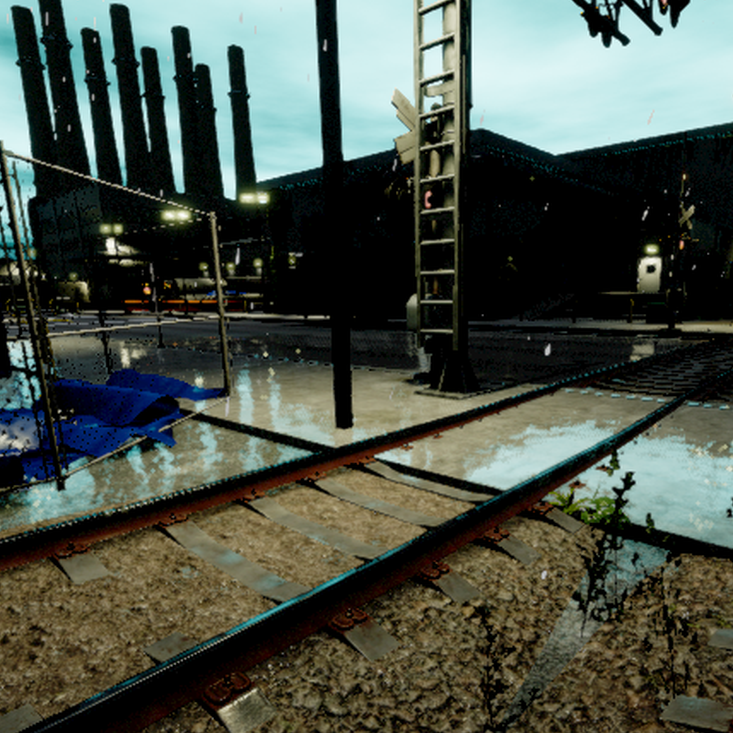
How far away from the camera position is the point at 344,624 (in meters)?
2.81

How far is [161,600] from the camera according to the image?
10.8 feet

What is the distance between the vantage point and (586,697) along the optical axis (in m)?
2.35

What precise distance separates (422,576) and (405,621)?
1.42 ft

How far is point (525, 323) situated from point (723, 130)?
3496 centimetres

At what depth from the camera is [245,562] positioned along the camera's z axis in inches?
148

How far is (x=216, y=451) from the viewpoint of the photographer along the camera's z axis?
6991mm

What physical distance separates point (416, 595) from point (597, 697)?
1.18 metres

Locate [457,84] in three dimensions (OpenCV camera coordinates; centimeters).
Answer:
(136, -406, 851)

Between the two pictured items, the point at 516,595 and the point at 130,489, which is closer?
the point at 516,595

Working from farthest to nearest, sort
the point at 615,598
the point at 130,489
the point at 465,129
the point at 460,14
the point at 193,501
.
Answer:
the point at 465,129
the point at 460,14
the point at 130,489
the point at 193,501
the point at 615,598

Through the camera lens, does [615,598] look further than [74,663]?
Yes

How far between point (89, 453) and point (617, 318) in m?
32.7

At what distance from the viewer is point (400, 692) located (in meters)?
2.43

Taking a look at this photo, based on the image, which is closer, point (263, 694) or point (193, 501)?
point (263, 694)

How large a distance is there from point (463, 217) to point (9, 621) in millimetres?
7686

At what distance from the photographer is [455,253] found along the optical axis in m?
8.81

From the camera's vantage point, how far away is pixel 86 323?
4507cm

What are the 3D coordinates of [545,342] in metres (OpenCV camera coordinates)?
(7.21, -0.84, 21.63)

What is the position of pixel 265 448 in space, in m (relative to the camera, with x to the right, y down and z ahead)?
(-1.28, 1.10, 7.07)

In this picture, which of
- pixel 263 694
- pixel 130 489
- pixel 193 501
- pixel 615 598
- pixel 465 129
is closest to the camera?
pixel 263 694

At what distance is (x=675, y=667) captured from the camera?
8.11ft

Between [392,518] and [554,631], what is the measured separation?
1.81 m
